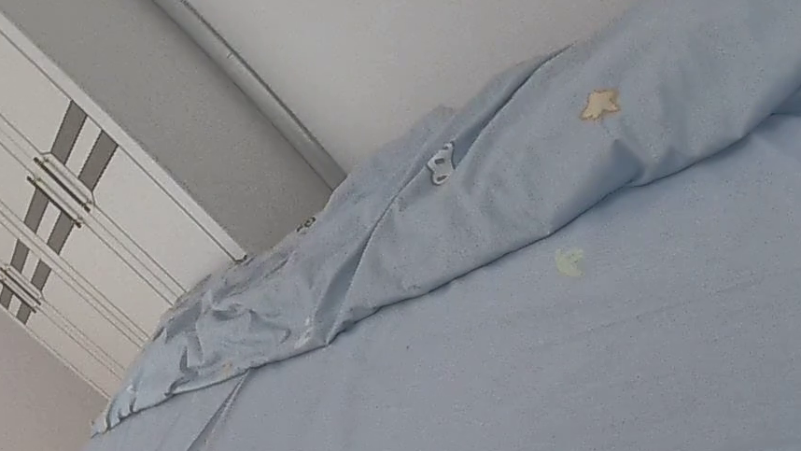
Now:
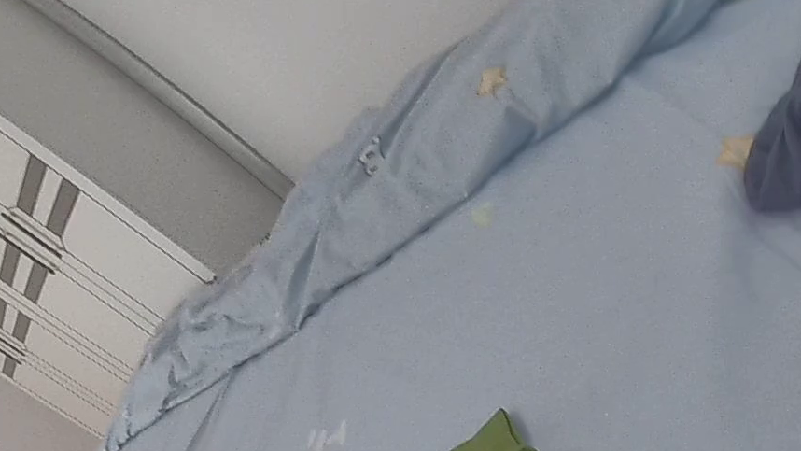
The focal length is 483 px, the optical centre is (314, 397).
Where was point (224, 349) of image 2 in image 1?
[244, 345]
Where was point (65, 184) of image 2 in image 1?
[103, 137]
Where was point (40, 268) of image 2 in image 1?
[67, 219]
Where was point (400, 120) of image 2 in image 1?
[479, 128]
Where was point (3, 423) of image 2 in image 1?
[11, 367]
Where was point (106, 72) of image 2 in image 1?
[163, 26]
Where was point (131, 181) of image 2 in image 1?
[172, 144]
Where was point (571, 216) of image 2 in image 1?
[688, 296]
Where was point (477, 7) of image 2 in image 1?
[563, 17]
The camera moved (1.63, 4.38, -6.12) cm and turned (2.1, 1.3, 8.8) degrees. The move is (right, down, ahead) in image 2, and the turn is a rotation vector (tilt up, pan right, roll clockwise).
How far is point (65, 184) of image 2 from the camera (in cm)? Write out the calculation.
Match in image 1: (103, 137)
Lens distortion: too large to triangulate
Estimated depth ≈ 122.9 cm
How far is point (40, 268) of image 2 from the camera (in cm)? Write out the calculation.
Match in image 1: (67, 219)
Lens distortion: too large to triangulate
Estimated depth ≈ 154.6 cm
